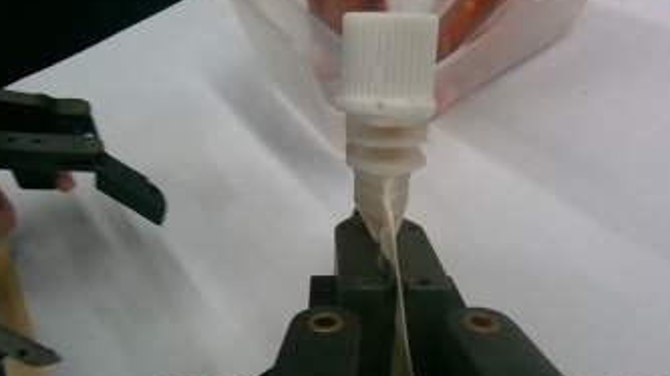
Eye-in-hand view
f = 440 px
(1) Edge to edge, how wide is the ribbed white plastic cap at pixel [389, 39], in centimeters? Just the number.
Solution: 1.9
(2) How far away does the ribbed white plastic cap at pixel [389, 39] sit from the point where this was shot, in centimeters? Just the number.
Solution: 8.6
